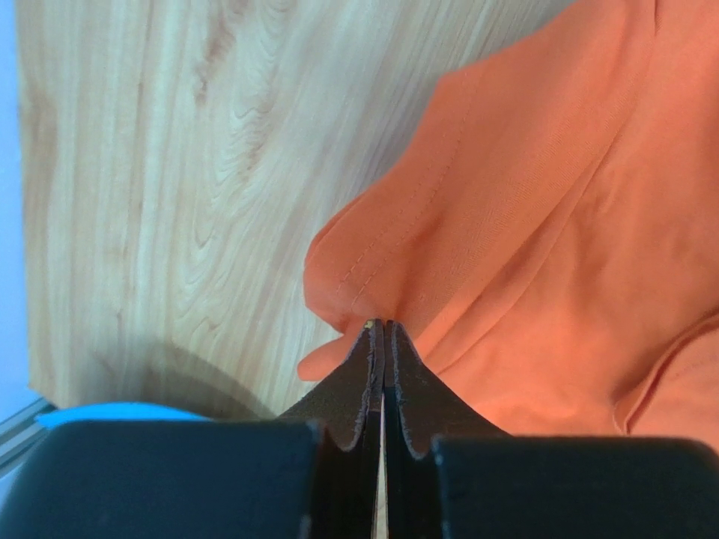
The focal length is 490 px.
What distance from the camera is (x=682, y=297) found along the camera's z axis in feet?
0.616

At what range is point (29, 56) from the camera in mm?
298

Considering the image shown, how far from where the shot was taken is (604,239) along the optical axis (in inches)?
7.45

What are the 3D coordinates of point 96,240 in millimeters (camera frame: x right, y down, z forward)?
(-178, -19, 339)

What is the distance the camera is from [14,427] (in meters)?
0.462

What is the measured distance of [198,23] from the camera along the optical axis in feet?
0.790

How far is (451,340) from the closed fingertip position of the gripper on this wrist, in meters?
0.081

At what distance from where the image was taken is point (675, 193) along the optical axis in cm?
17.7

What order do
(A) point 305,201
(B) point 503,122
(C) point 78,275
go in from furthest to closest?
(C) point 78,275
(A) point 305,201
(B) point 503,122

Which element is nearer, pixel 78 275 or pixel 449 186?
pixel 449 186

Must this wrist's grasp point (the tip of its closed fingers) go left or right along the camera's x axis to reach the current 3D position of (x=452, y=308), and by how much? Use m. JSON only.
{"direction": "right", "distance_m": 0.032}

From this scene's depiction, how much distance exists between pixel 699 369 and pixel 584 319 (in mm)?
50

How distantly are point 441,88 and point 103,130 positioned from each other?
0.691 ft

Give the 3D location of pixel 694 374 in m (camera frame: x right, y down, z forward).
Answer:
(0.141, 0.044, 0.194)

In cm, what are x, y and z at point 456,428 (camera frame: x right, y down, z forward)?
(1.5, 2.4, 7.3)

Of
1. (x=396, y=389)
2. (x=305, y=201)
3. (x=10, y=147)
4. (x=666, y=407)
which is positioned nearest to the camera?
(x=396, y=389)

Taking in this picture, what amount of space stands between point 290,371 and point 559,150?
20.9 cm

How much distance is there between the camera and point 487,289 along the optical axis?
0.681 feet

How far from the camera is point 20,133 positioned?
0.328 metres

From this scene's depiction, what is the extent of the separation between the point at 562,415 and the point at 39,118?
0.351 meters

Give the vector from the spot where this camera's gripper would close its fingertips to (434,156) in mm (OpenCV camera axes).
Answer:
(23, -66, 47)

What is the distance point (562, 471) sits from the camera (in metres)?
0.031

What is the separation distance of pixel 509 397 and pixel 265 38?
20.5cm

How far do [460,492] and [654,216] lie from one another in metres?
0.189

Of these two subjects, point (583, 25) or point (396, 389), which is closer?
point (396, 389)

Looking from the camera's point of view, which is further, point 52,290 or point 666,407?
point 52,290

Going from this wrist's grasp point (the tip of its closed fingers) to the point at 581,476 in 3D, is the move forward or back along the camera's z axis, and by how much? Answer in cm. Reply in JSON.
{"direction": "back", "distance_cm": 11.8}
